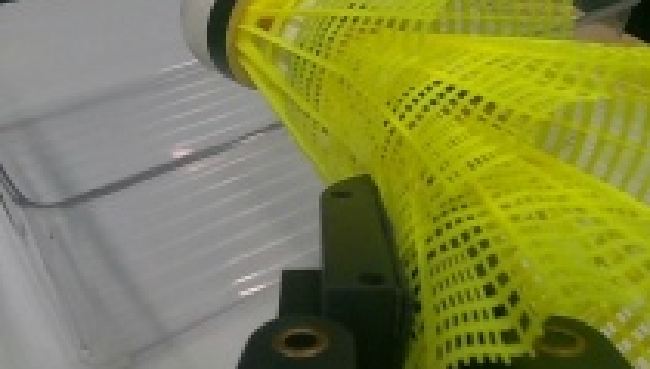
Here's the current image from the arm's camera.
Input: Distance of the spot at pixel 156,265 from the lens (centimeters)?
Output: approximately 25.5 cm
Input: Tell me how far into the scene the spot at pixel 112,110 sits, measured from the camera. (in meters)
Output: approximately 0.328 m
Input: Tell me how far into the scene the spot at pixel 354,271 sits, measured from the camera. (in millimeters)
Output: approximately 80 mm
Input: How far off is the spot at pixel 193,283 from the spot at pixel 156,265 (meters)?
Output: approximately 0.017 m
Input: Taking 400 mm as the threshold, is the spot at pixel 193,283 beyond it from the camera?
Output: no
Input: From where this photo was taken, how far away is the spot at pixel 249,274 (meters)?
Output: approximately 0.256 m
